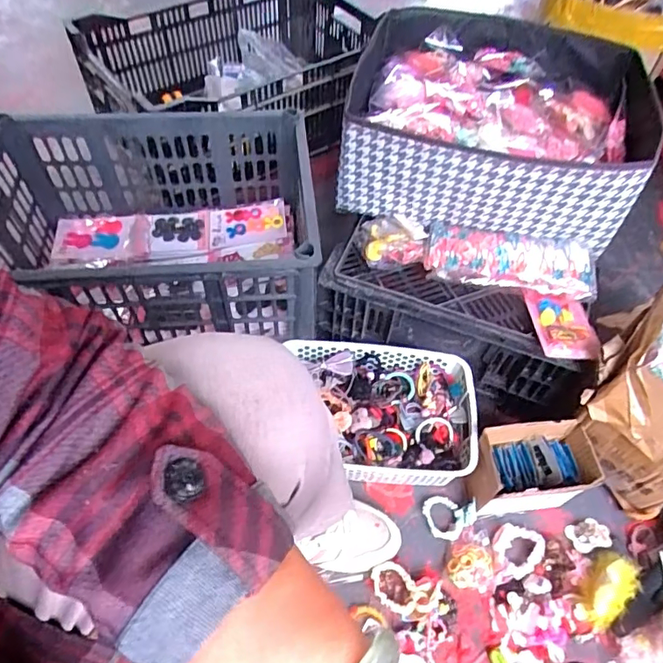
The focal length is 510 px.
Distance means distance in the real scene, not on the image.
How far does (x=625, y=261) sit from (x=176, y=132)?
3.027 feet

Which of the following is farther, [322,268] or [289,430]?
[322,268]

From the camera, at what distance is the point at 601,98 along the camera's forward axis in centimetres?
79.0

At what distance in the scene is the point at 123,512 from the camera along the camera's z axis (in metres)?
0.213

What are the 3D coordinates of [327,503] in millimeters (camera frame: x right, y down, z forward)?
(-4, 185, 543)

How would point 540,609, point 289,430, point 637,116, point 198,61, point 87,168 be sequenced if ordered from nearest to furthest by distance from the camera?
point 289,430 < point 540,609 < point 637,116 < point 87,168 < point 198,61

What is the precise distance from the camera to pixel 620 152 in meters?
0.715

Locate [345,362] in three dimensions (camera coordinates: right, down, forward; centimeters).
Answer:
(2.1, 4.8, 77.7)

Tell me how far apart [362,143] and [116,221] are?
0.518 metres

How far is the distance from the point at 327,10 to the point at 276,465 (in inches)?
49.42

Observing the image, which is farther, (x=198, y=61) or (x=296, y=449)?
(x=198, y=61)

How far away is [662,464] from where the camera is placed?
622mm

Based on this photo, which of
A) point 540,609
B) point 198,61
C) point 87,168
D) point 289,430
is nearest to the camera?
point 289,430

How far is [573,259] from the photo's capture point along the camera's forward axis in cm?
70.5

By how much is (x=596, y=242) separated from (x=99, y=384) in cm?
71.4

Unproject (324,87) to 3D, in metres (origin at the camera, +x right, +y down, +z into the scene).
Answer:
(-0.015, -0.497, 1.035)

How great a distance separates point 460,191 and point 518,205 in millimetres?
81

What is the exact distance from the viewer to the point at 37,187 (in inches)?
36.35

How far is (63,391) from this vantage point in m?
0.226

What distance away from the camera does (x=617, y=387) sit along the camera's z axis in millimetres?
607

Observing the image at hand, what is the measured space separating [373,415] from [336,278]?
0.207m

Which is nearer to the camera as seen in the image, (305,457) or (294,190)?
(305,457)

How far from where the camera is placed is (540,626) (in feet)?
2.098
